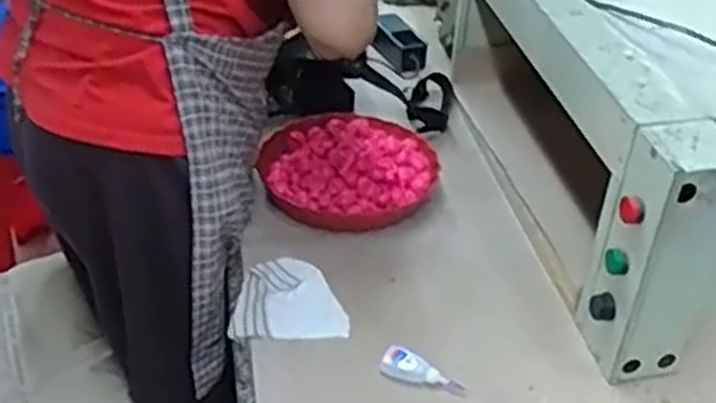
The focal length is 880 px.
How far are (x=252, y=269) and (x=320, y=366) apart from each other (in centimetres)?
18.3

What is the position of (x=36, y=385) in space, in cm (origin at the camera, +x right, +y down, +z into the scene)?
(-45.0, 25.8, 124.0)

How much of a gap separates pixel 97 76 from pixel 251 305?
12.40 inches

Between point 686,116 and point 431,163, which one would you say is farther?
point 431,163

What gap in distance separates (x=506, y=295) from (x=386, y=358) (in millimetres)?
206

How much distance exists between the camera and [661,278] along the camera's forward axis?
34.61 inches

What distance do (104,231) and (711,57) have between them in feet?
2.44

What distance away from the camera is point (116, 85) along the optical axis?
3.157 ft

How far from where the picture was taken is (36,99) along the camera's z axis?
986 mm

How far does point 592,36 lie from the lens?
3.405 feet

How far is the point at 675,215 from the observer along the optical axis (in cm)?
83.5

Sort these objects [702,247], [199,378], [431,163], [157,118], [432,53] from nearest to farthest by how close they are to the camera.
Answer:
[702,247]
[157,118]
[199,378]
[431,163]
[432,53]

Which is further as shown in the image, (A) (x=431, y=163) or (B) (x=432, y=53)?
(B) (x=432, y=53)

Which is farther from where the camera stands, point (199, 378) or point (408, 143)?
point (408, 143)

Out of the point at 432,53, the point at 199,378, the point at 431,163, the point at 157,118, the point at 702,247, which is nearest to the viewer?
the point at 702,247

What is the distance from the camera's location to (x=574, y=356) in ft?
3.31

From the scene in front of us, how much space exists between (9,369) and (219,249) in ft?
1.36

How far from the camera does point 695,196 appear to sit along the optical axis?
82.8cm

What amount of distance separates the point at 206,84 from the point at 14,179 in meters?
1.03

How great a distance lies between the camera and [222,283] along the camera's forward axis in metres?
1.09

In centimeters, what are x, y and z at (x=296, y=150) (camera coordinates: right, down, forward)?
(-8.7, -7.2, 126.9)

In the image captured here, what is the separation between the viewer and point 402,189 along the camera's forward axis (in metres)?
1.20

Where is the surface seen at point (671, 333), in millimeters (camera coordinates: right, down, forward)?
(345, 145, 946)
